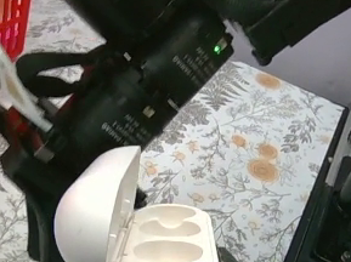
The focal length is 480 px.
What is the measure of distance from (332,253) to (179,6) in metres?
0.346

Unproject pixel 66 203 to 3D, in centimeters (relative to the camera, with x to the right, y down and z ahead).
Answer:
(-2.3, 1.5, 9.7)

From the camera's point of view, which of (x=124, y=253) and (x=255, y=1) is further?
(x=255, y=1)

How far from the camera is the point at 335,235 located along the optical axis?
1.692ft

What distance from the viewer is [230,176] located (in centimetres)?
56.7

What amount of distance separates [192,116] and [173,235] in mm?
527

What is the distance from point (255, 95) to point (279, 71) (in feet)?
0.414

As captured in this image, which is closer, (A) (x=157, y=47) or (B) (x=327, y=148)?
(A) (x=157, y=47)

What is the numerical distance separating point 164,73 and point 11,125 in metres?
0.091

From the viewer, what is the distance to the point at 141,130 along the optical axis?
0.281 m

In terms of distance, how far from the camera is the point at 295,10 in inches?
10.32

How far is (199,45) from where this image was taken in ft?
0.901

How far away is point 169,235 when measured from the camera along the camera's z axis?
0.118 metres

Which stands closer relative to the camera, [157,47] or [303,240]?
[157,47]

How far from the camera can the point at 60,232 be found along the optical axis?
96 millimetres

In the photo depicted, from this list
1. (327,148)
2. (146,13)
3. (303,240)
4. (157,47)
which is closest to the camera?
(146,13)

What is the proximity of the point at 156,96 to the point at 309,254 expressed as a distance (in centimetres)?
30.7

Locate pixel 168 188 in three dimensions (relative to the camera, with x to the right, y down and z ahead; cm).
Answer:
(-0.8, 6.5, 52.9)

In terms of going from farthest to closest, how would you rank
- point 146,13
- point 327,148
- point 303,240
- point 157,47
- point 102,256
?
point 327,148, point 303,240, point 157,47, point 146,13, point 102,256

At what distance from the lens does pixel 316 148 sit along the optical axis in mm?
649

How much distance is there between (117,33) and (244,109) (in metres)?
0.452

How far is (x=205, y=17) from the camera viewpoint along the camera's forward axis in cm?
27.2

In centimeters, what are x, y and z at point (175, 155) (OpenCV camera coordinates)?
(0.0, 3.1, 57.4)
